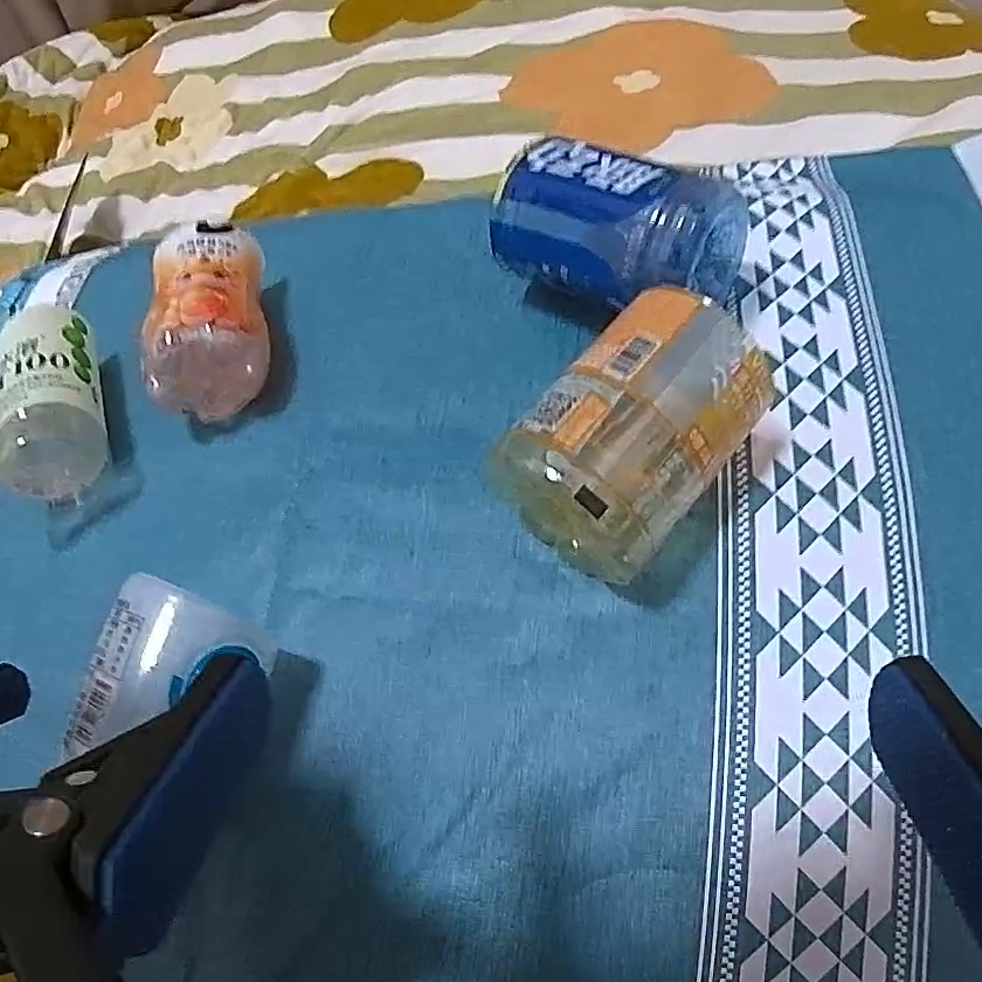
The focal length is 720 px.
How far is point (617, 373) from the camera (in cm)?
20.8
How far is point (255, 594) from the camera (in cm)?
25.5
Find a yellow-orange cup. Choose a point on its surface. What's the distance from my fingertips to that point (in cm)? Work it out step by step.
Where the fingertips would meet: at (569, 658), depth ≈ 12.9 cm
Yellow-orange cup: at (633, 436), depth ≈ 20.0 cm
Ahead = object depth − fingertip depth = 20.0 − 12.9 = 7.1 cm
Right of the fingertips ≈ 1.8 cm
Down from the fingertips ≈ -4.3 cm
Straight-line distance = √(ahead² + right² + down²) = √(7.1² + 1.8² + (-4.3)²) = 8.5 cm
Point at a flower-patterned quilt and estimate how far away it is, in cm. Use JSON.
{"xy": [621, 39], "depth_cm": 74.2}
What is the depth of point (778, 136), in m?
0.615
